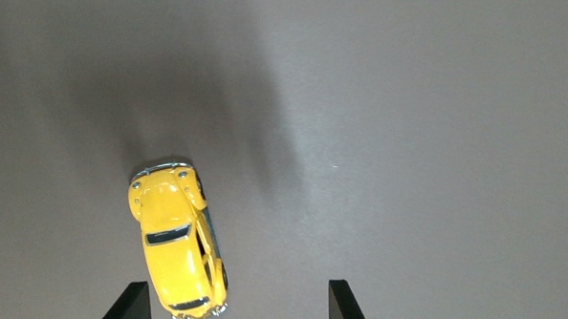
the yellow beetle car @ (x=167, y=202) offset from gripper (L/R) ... Left 4.9 cm
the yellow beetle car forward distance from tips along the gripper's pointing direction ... 7.1 cm
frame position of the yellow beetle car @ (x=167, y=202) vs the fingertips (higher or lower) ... Higher
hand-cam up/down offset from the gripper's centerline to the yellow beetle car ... Up 2.3 cm
